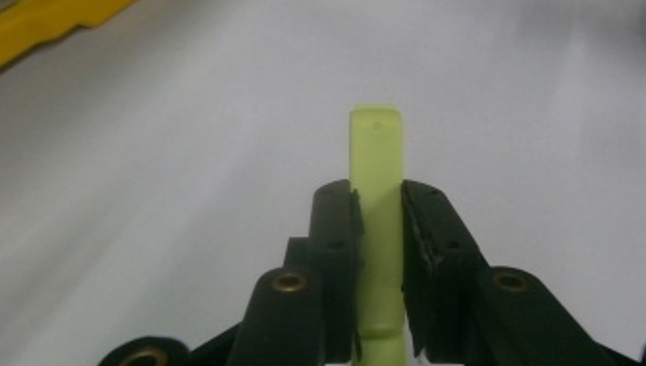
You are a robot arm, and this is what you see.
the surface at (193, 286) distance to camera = 17 cm
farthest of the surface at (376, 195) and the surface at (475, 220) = the surface at (475, 220)
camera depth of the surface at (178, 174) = 20 cm
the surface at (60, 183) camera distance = 19 cm
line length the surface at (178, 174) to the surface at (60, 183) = 5 cm
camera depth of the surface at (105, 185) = 19 cm
